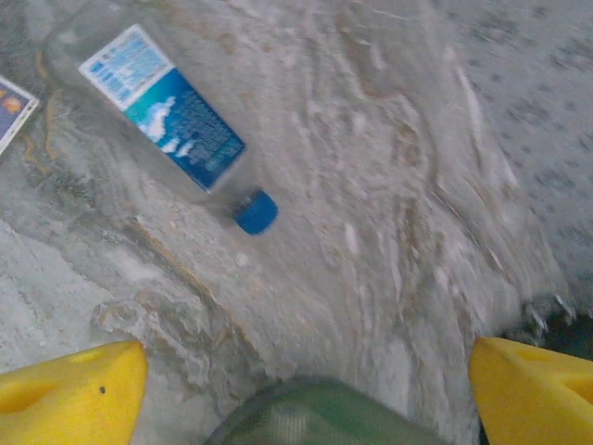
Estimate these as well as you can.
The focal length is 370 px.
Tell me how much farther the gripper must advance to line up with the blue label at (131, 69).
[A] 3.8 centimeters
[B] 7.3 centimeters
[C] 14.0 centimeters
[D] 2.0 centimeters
C
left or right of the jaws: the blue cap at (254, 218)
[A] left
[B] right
A
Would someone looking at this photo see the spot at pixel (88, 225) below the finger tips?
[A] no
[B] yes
A
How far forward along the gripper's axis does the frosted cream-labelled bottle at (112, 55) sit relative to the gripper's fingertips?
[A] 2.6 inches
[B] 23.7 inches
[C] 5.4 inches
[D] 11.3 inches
C
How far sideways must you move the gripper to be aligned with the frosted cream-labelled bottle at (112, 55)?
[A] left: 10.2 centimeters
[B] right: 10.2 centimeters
A
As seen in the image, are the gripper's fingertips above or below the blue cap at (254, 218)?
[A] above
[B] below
B
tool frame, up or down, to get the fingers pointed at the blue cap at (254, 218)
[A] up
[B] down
B
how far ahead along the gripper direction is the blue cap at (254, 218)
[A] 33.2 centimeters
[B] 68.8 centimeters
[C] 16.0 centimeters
C
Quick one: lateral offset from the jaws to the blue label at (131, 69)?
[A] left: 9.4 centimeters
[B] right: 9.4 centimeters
A
